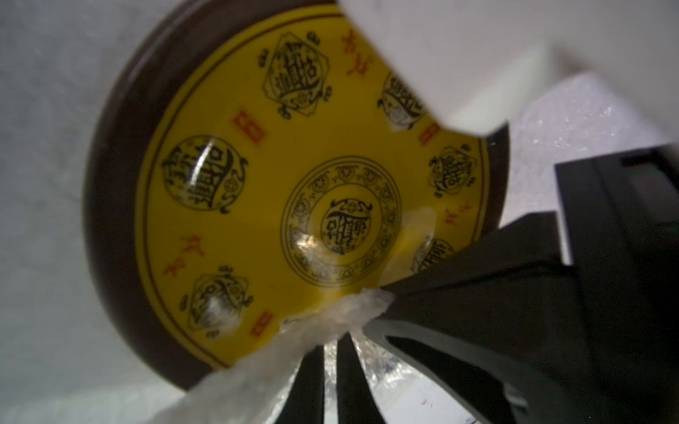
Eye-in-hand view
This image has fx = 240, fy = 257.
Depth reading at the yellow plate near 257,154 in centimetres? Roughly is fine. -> 9 cm
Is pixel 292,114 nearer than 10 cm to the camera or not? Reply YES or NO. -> YES
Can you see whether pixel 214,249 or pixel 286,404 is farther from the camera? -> pixel 214,249
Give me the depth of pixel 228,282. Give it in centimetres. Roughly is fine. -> 9 cm
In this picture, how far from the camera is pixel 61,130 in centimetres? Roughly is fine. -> 7 cm
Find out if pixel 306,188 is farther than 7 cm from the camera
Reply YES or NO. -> YES
